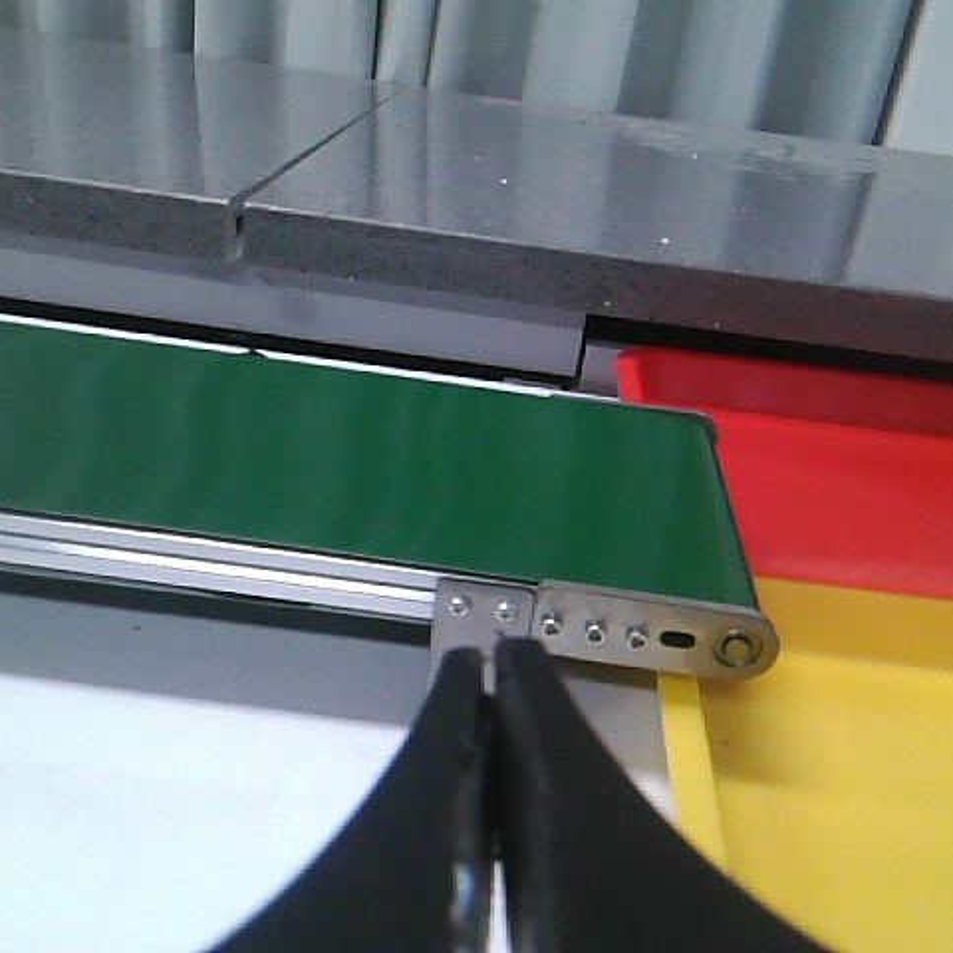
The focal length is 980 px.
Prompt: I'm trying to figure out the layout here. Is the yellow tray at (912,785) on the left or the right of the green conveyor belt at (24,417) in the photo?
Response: right

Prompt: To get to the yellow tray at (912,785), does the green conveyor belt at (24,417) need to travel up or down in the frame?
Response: down

